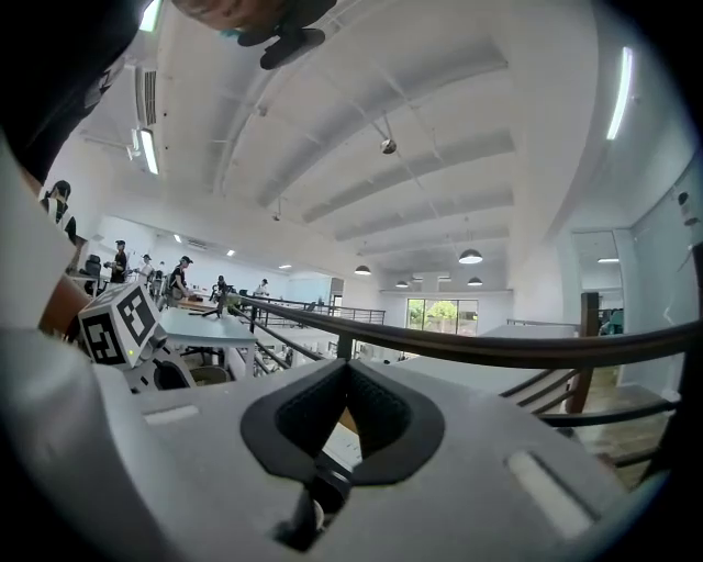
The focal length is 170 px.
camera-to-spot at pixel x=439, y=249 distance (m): 5.1
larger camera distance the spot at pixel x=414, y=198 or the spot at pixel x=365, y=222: spot at pixel x=365, y=222
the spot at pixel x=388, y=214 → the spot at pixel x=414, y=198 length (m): 0.9
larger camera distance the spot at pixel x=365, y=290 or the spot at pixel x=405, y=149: spot at pixel x=365, y=290
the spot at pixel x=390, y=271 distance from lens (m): 6.4
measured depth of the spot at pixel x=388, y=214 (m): 4.3
